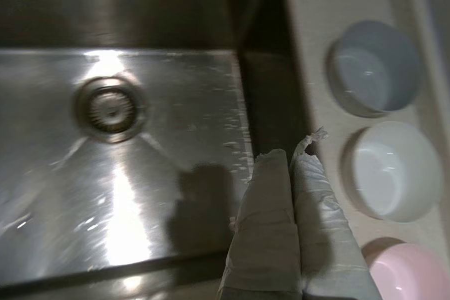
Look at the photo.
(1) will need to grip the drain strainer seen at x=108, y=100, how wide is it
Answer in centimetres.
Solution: 11.0 centimetres
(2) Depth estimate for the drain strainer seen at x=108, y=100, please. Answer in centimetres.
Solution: 56.1 centimetres
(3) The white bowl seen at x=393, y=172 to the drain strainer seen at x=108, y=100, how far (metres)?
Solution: 0.477 metres
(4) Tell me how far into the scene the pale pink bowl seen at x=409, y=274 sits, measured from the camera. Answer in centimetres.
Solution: 38.9 centimetres
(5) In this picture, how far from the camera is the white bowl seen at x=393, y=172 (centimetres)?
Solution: 41.5 centimetres
